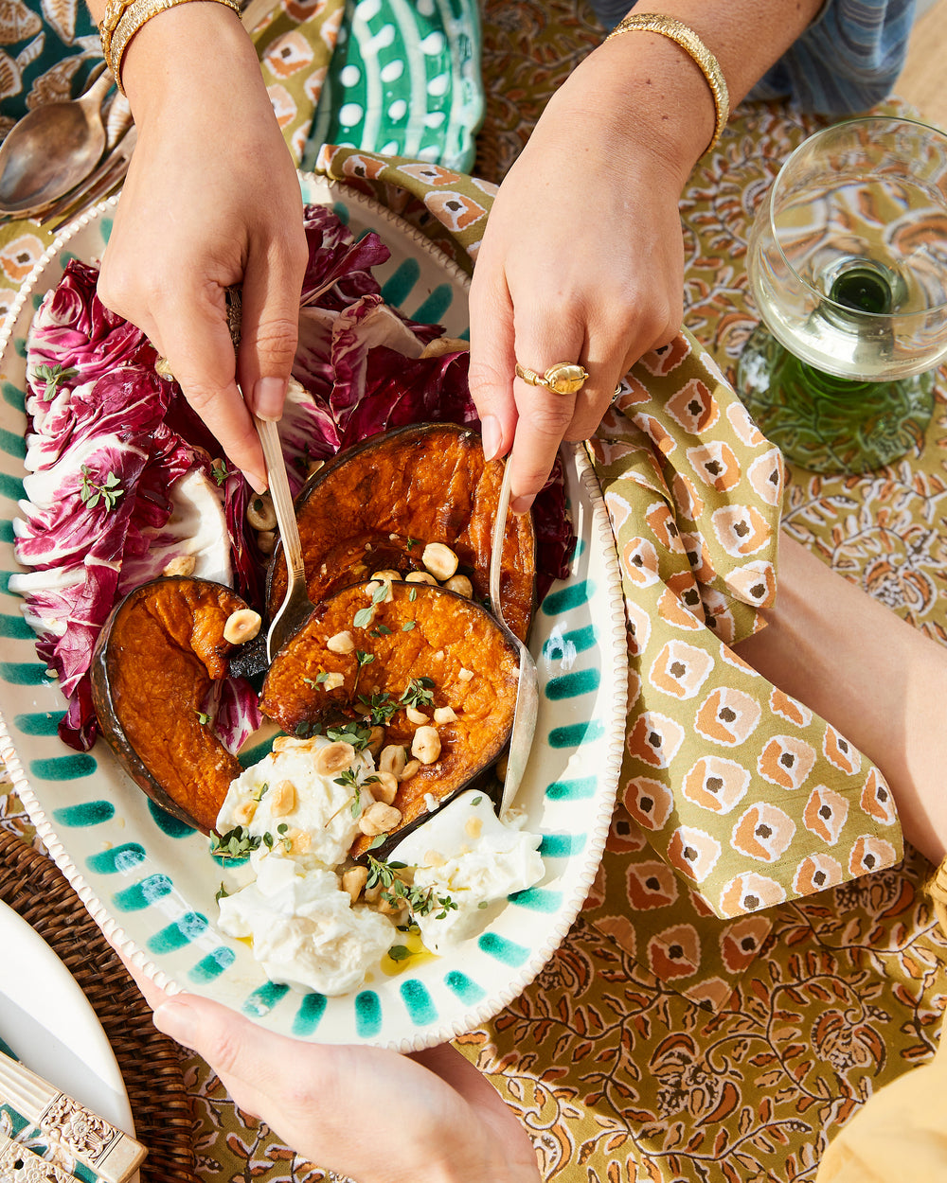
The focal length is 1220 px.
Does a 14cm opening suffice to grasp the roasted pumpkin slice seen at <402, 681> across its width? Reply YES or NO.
YES
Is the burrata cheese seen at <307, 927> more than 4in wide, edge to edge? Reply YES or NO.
NO
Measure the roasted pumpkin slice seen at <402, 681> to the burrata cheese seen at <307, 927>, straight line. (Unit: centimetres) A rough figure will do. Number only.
12
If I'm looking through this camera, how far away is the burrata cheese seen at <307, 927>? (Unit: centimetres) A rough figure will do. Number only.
50
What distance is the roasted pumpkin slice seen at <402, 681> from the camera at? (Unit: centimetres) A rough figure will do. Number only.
56
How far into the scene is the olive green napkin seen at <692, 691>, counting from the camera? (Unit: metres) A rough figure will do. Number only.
0.54
